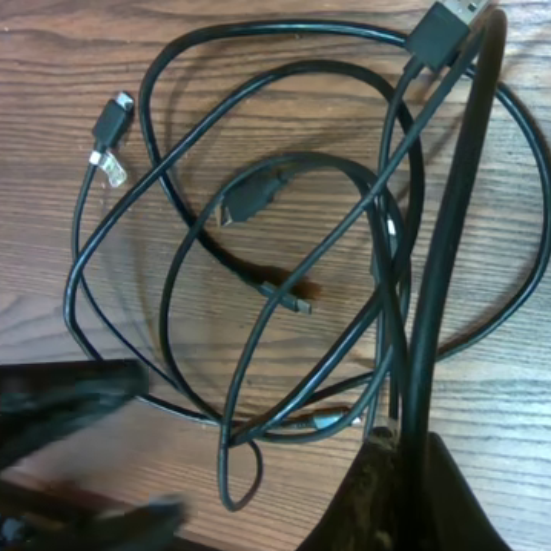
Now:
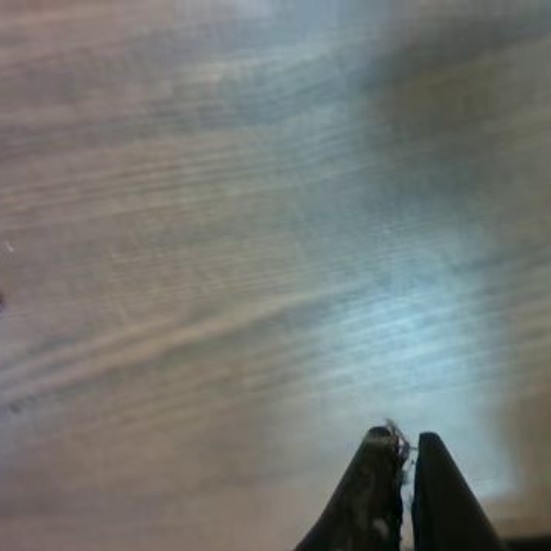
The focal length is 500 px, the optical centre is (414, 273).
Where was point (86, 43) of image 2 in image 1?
[446, 116]
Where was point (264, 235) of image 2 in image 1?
[527, 309]
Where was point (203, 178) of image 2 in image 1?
[494, 246]
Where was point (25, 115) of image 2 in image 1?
[370, 160]
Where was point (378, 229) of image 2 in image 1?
out of view
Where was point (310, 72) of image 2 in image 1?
out of view
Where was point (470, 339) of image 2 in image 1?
out of view
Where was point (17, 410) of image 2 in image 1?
[250, 383]
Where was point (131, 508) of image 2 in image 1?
[297, 498]
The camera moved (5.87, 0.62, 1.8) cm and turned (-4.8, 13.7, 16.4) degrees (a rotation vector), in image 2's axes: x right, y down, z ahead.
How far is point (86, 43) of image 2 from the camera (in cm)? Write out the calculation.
In image 1: (446, 116)
Lens distortion: small
Corrected for the turn = (446, 116) rotated by (4.8, -13.7, -16.4) degrees = (271, 79)
Shift in x = 271 - 86 = 185 px
Pixels from centre = 271 - 414 = -143 px
Depth = (focal length * move right - pixels from centre * move ahead) / shift = (500 * 5.87 - (-143) * 1.8) / 185 = (2935 - (-257.4)) / 185 = 3192.4 / 185 = 17.3 cm
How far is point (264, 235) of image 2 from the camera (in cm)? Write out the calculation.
In image 1: (527, 309)
Lens distortion: small
Corrected for the turn = (527, 309) rotated by (4.8, -13.7, -16.4) degrees = (407, 251)
Shift in x = 407 - 264 = 143 px
Pixels from centre = 407 - 414 = -7 px
Depth = (focal length * move right - pixels from centre * move ahead) / shift = (500 * 5.87 - (-7) * 1.8) / 143 = (2935 - (-12.6)) / 143 = 2947.6 / 143 = 20.6 cm
